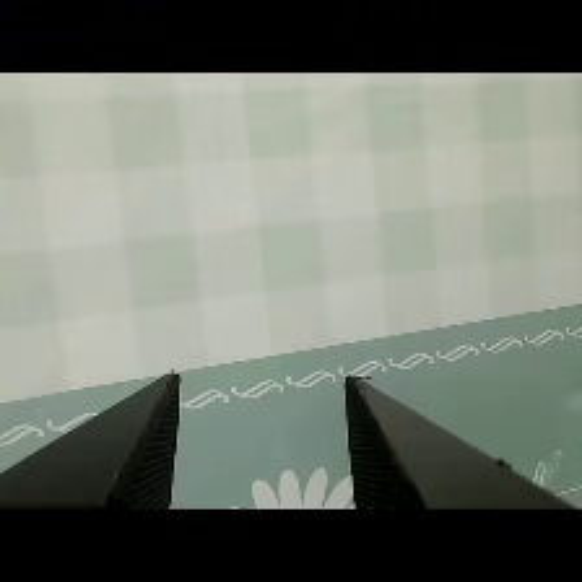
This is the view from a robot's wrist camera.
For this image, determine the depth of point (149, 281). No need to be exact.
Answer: The camera's distance to point (149, 281) comes out to 34 centimetres.
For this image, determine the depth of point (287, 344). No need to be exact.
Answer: The camera's distance to point (287, 344) comes out to 37 centimetres.
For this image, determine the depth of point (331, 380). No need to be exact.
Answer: The camera's distance to point (331, 380) comes out to 38 centimetres.
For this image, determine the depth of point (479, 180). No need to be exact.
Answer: The camera's distance to point (479, 180) comes out to 40 centimetres.
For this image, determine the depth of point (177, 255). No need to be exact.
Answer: The camera's distance to point (177, 255) comes out to 35 centimetres.
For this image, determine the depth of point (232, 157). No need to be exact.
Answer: The camera's distance to point (232, 157) comes out to 35 centimetres.
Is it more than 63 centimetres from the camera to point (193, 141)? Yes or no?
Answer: No
